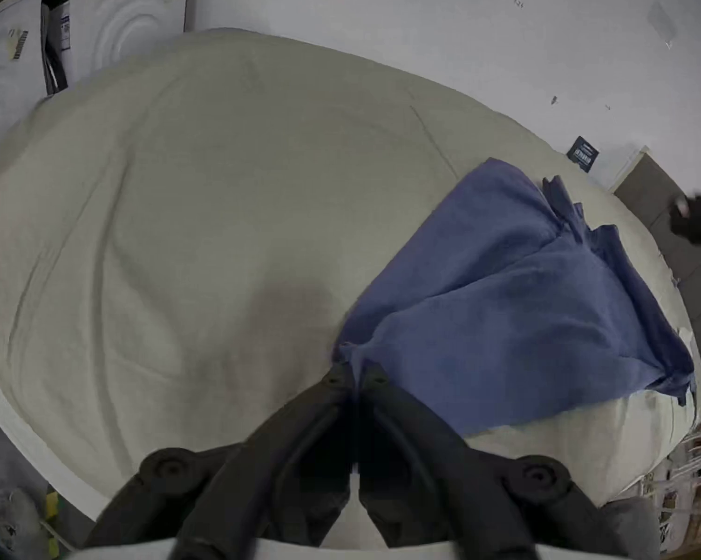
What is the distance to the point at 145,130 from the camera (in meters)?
0.215

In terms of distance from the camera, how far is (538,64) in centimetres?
60.5

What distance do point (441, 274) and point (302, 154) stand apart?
7.13 inches

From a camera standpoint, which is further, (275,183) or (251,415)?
(275,183)

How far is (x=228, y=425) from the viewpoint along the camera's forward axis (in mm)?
121

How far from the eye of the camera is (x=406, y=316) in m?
0.179

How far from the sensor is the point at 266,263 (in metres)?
0.176

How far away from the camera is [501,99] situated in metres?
0.774

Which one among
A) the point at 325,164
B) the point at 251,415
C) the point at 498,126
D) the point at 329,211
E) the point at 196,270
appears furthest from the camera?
the point at 498,126

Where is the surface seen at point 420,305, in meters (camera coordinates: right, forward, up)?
(0.051, 0.187, -0.019)

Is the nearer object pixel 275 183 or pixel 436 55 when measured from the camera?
pixel 275 183

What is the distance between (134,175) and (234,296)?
169 mm

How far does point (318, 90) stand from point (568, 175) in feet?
2.516

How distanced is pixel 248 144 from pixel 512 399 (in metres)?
0.332

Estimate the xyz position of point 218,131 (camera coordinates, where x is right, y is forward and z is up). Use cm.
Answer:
(-15.0, 23.9, 16.1)

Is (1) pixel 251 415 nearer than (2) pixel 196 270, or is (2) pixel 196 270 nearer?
(1) pixel 251 415

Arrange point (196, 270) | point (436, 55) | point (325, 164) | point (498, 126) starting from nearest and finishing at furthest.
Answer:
1. point (196, 270)
2. point (325, 164)
3. point (498, 126)
4. point (436, 55)

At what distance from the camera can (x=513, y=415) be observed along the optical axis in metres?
0.155

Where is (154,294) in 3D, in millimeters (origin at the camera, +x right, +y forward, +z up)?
(-128, 142, -12)

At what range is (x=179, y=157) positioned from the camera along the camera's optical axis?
0.675 feet

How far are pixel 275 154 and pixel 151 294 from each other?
6.97 inches

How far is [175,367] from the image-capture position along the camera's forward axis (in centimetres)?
12.7

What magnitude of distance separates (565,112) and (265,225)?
130.0 cm
